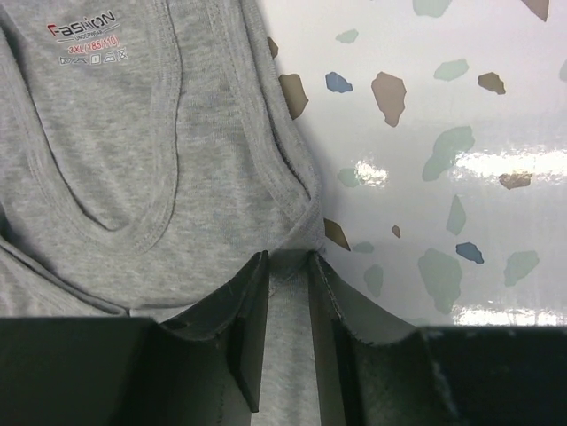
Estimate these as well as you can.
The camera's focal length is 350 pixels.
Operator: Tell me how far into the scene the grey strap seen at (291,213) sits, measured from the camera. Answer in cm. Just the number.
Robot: 15.2
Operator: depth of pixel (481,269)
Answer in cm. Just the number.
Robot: 13.5
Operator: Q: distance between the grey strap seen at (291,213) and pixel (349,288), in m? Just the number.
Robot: 0.059
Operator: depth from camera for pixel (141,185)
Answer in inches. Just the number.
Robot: 7.0
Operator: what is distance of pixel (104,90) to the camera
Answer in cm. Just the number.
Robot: 17.5
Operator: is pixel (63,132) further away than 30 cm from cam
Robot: No.
